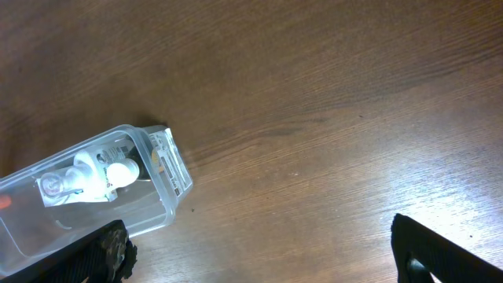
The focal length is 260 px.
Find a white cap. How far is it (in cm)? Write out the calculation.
Location: (122, 171)
Endpoints: (108, 179), (138, 166)
Apparent size = √((138 - 108)² + (179 - 166)²) = 33 px
Real size ≈ 3.6 cm
Distance from the camera = focal length × real size / apparent size = 260 × 3.6 / 33 = 28.4 cm
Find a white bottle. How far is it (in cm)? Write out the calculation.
Location: (102, 172)
Endpoints: (40, 186), (137, 165)
Apparent size = √((137 - 40)² + (186 - 165)²) = 99 px
Real size ≈ 11.2 cm
Distance from the camera = focal length × real size / apparent size = 260 × 11.2 / 99 = 29.4 cm
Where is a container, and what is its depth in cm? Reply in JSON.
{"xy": [41, 228], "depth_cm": 47.9}
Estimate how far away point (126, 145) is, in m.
0.330
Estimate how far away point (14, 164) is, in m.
0.460
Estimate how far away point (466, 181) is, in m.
0.335
